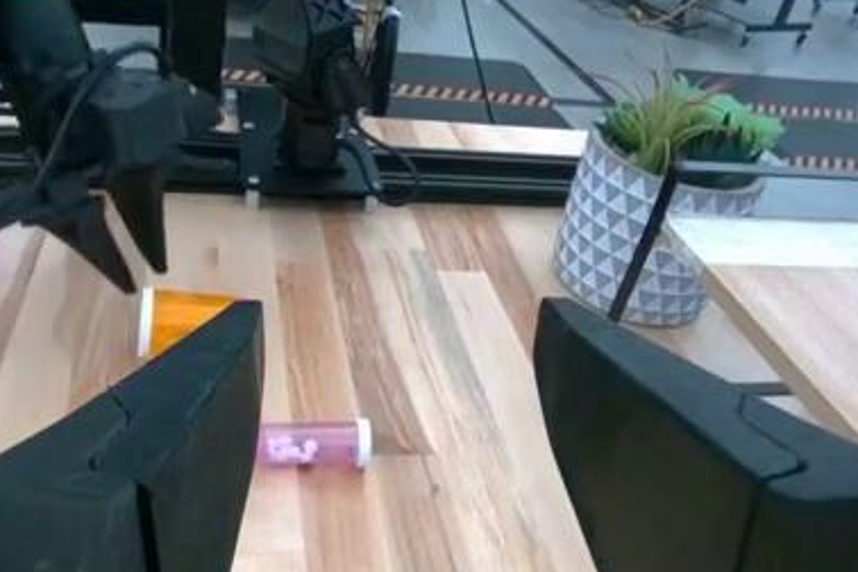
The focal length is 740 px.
(1) To push the pink bottle located at (x=296, y=443) off the farther of the photo's left and right edges, which side of it do I poke, right or left?
a) right
b) left
Solution: b
(2) Which side of the image is free of the pink bottle located at (x=296, y=443), right or left?
a) right
b) left
Solution: a
